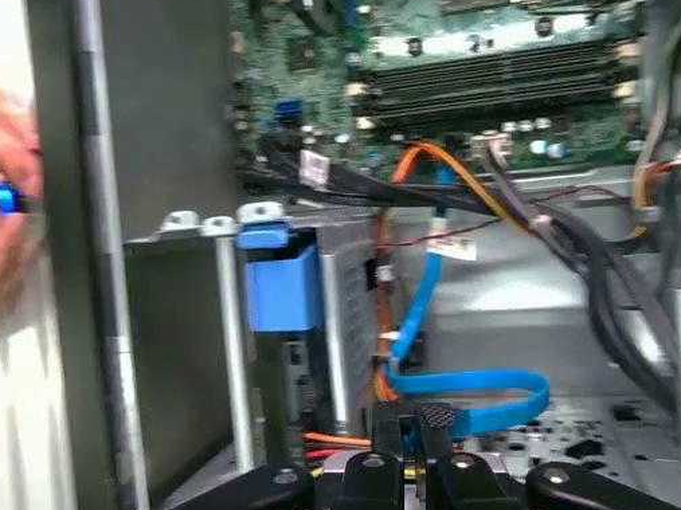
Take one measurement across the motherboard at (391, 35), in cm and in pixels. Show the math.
Actual size ≈ 24.6 cm
Edges: (231, 35), (637, 35)
Apparent size = 637 - 231 = 406 px
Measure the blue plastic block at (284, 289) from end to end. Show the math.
Actual size ≈ 2.7 cm
Edges: (249, 292), (321, 286)
Apparent size = √((321 - 249)² + (292 - 286)²) = 72 px
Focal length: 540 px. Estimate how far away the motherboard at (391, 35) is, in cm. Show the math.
Distance from the camera = focal length · actual size / apparent size = 540 · 24.6 / 406 = 32.7 cm
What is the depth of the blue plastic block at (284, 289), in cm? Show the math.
Distance from the camera = focal length · actual size / apparent size = 540 · 2.7 / 72 = 20.2 cm
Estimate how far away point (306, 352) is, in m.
0.201
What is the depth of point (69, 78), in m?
0.196
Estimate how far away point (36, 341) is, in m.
0.421
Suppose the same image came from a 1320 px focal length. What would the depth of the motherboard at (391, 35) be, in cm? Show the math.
Distance from the camera = focal length · actual size / apparent size = 1320 · 24.6 / 406 = 80.0 cm
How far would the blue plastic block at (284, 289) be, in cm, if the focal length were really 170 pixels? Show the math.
Distance from the camera = focal length · actual size / apparent size = 170 · 2.7 / 72 = 6.4 cm
